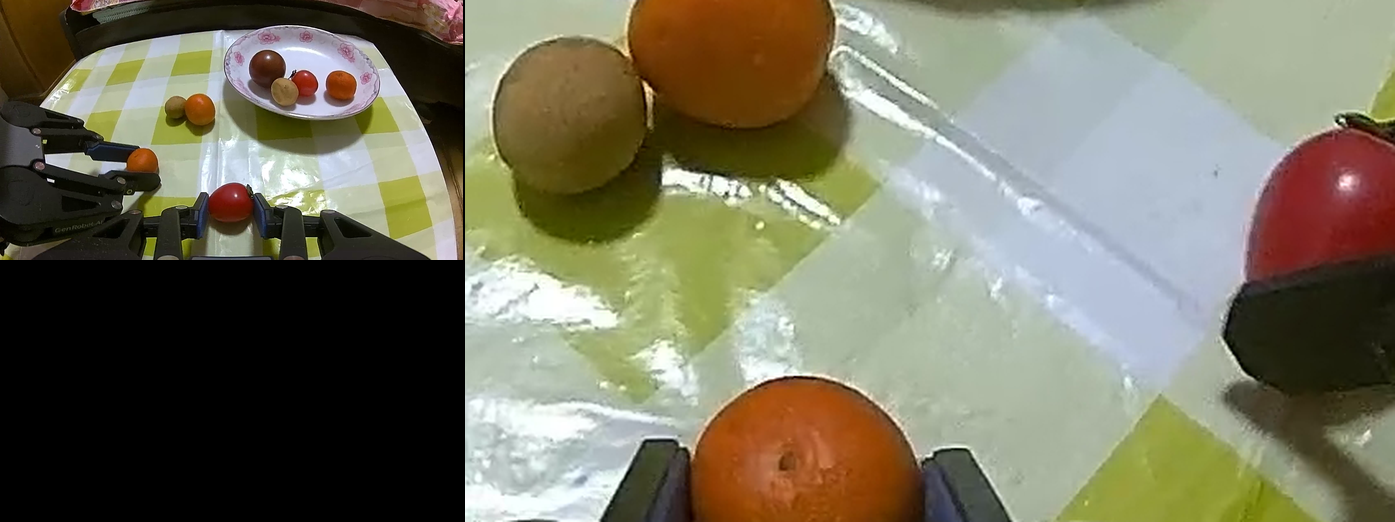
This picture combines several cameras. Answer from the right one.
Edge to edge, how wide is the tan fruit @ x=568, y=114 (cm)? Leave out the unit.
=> 2.5
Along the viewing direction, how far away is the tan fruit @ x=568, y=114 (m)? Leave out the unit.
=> 0.188
